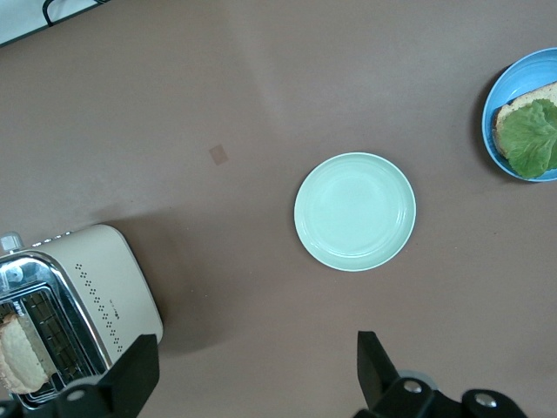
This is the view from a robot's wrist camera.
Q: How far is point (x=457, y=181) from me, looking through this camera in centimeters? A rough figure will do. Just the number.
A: 56
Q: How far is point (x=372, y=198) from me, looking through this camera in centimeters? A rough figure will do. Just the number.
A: 56
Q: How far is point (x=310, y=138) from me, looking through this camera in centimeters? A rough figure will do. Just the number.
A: 56
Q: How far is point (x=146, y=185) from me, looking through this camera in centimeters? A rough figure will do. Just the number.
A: 59
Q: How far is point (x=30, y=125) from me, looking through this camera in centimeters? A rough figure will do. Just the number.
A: 58
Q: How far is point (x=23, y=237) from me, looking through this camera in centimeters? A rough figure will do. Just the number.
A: 61
